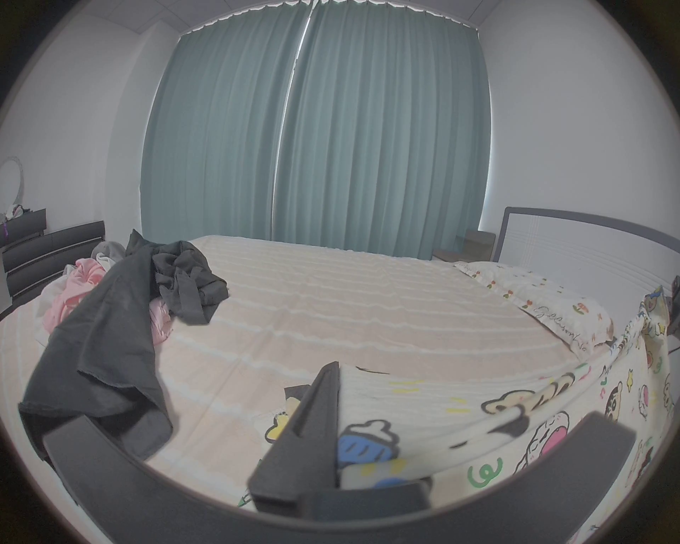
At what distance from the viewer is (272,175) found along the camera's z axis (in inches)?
47.72

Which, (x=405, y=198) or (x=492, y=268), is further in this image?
(x=405, y=198)

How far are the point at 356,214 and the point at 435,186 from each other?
65.8 cm

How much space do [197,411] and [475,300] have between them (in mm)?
714

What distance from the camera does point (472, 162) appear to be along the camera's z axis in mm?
1118

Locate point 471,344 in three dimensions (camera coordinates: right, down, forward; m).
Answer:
(0.268, 0.146, 0.304)

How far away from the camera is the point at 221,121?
1076 mm

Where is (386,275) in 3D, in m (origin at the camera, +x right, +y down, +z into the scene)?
(0.180, 0.014, 0.677)

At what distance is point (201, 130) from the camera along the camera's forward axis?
1096 mm

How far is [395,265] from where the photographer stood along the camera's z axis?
831 millimetres

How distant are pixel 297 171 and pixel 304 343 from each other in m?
1.268

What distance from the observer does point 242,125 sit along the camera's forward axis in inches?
42.95

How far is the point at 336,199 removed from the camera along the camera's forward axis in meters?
1.260

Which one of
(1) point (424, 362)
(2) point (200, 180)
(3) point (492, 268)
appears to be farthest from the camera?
(2) point (200, 180)

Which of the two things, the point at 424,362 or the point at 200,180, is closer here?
the point at 424,362

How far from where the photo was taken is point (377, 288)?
54.4 centimetres

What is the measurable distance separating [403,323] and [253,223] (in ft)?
4.373

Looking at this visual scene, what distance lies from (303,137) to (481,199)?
1.461 m

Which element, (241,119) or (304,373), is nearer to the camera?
(304,373)

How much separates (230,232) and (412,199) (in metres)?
1.456

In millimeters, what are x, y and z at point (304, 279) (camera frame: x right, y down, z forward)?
(-102, 24, 546)

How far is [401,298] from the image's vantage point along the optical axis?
496mm

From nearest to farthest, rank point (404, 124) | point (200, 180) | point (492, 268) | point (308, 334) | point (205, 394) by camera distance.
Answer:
point (205, 394), point (308, 334), point (492, 268), point (404, 124), point (200, 180)
